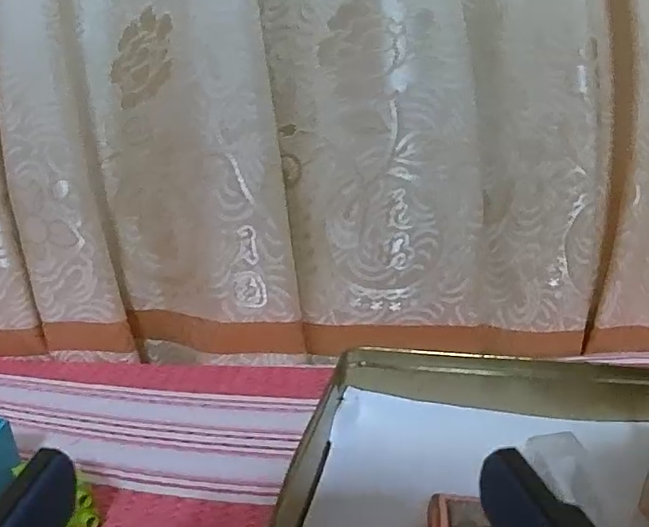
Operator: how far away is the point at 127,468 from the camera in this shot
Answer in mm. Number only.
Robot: 263
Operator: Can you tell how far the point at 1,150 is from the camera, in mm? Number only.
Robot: 345
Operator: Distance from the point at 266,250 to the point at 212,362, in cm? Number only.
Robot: 11.5
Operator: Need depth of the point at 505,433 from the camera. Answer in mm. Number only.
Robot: 295
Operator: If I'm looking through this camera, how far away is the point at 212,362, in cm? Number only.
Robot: 41.5
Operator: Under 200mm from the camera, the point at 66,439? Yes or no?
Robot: No
